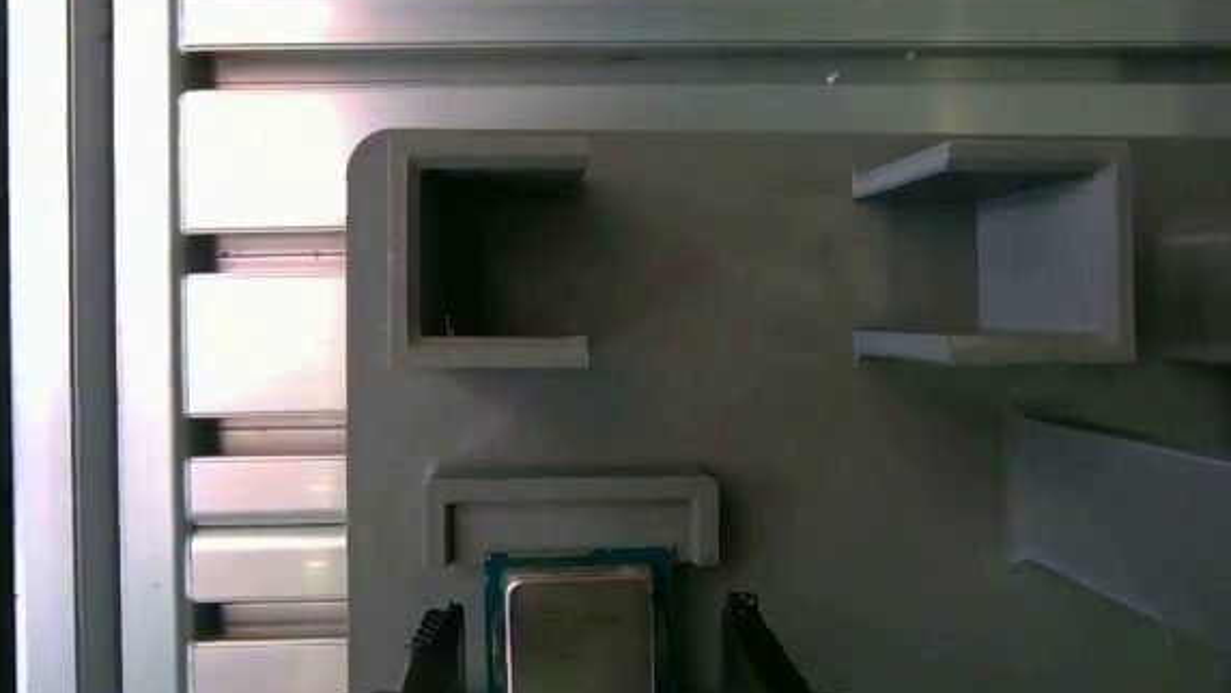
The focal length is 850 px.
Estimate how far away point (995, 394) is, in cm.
18.2
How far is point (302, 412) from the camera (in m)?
0.184
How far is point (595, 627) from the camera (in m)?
0.164
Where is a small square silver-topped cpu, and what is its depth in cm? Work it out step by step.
Position in the image: (577, 623)
Opposite edges: (504, 651), (655, 647)
Apparent span = √((655 - 504)² + (651 - 647)²) = 151 px
Real span ≈ 2.9 cm
Depth = focal length · real span / apparent span = 850 · 2.9 / 151 = 16.3 cm
